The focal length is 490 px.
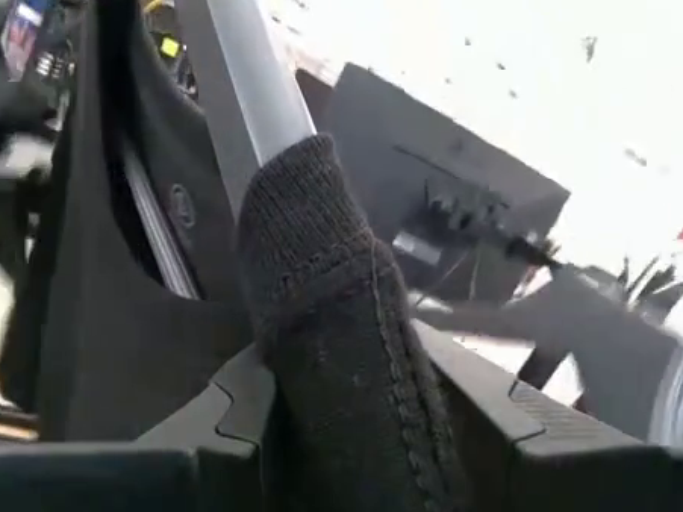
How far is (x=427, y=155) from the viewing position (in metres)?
1.050

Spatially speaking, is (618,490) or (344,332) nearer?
(618,490)

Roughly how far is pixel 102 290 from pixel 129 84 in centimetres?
6.7

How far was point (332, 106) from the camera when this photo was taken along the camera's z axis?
972mm

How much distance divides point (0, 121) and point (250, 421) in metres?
0.348

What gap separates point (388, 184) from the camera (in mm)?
1031

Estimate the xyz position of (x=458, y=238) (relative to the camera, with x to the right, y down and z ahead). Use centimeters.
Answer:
(25.1, -3.8, 108.8)

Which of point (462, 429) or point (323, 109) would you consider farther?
point (323, 109)

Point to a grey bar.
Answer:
(238,68)

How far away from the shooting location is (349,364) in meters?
0.076

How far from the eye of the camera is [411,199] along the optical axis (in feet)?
3.445

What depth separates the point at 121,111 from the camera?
0.501 feet

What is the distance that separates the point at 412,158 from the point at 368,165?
9.9cm

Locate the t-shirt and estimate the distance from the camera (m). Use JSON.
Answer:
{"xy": [338, 318], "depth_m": 0.078}

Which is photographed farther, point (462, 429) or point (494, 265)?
point (494, 265)

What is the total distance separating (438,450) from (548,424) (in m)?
0.016

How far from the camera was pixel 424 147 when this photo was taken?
41.18 inches

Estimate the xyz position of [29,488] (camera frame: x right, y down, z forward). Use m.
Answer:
(-0.022, 0.017, 0.033)

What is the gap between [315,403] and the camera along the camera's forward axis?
0.077 m
